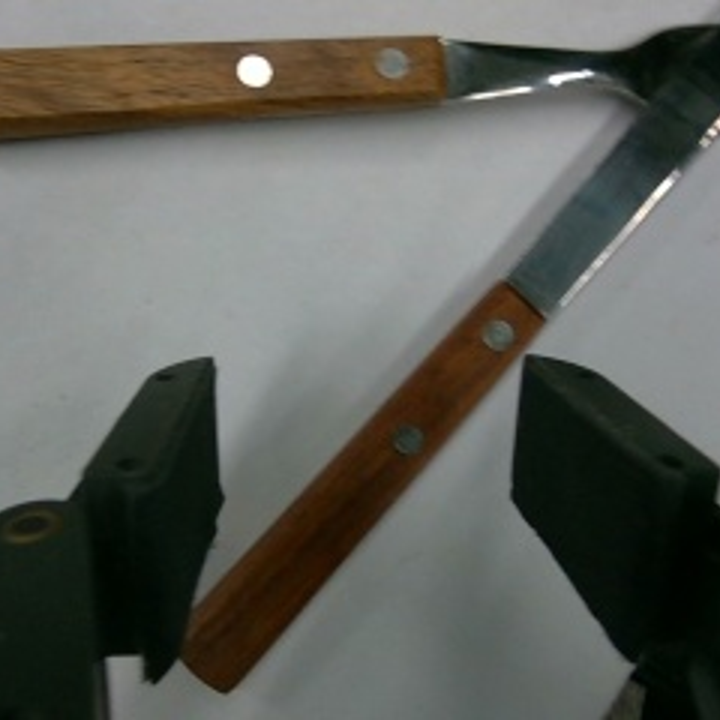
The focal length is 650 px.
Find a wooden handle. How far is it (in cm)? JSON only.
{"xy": [247, 610], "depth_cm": 13.1}
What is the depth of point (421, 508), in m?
0.138
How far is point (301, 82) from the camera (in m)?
0.127
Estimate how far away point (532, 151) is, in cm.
14.0
